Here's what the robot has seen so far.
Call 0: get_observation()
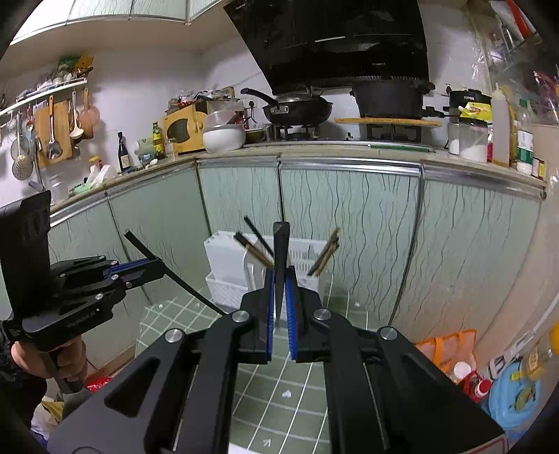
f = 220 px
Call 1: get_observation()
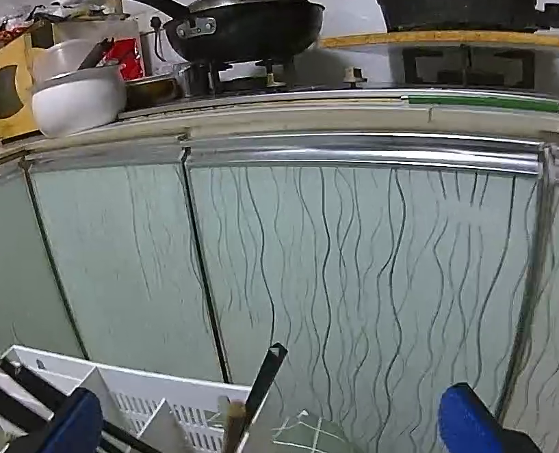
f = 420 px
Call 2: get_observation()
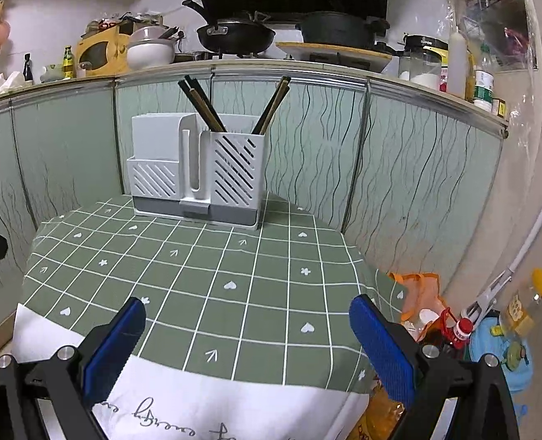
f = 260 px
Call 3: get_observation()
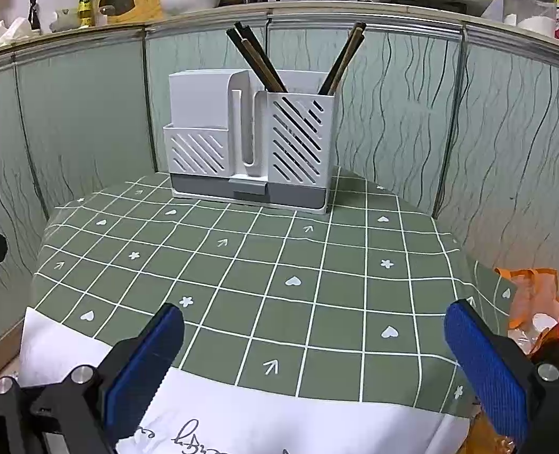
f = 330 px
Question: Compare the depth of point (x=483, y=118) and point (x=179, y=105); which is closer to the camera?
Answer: Point (x=179, y=105)

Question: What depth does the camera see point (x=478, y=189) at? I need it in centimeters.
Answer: 61.5 cm

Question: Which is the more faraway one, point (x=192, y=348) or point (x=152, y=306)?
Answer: Point (x=152, y=306)

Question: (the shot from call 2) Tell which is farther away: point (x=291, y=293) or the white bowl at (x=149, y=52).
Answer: The white bowl at (x=149, y=52)

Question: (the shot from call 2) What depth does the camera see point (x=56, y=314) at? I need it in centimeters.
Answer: 21.1 cm

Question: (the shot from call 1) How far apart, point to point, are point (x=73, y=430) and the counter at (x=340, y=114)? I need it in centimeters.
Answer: 41.5 cm

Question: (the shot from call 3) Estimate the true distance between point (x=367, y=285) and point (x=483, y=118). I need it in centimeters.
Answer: 47.8 cm

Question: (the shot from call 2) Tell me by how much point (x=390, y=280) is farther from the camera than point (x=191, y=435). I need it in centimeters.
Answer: 23.4 cm

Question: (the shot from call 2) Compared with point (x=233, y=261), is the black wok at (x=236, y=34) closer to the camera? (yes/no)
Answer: No

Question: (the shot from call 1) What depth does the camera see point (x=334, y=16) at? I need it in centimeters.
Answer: 94.6 cm

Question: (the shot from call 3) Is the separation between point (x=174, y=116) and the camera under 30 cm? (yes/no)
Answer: No

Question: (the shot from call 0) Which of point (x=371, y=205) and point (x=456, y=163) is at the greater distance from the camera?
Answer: Point (x=371, y=205)

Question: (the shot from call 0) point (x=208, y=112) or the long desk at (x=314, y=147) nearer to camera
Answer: The long desk at (x=314, y=147)

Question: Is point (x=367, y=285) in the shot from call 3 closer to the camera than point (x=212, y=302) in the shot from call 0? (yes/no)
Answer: Yes

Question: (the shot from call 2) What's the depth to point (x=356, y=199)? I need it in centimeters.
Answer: 69.0 cm

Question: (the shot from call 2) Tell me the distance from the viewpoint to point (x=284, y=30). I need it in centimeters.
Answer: 100.7 cm

